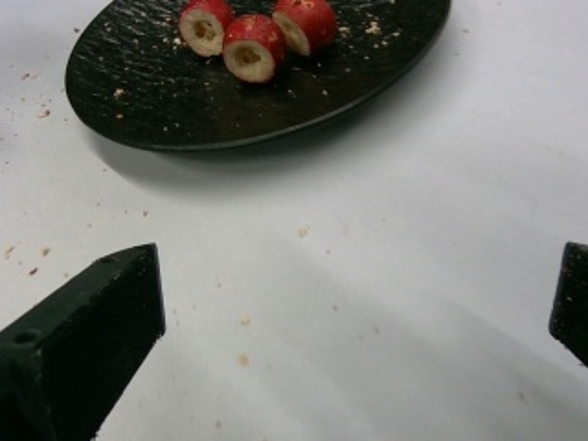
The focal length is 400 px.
Of the two, the spot at pixel [85, 151] and the spot at pixel [456, 232], the farther is the spot at pixel [85, 151].
The spot at pixel [322, 109] has a depth from the camera of 16.1 cm.
Along the camera's viewing axis, the spot at pixel [162, 169] is 19.3 cm out.
The spot at pixel [57, 188] is at a depth of 20.2 cm.
The camera is separated from the spot at pixel [197, 120] by 18.3 cm.
The z-distance from the camera to the spot at pixel [309, 203] is 16.3 cm.
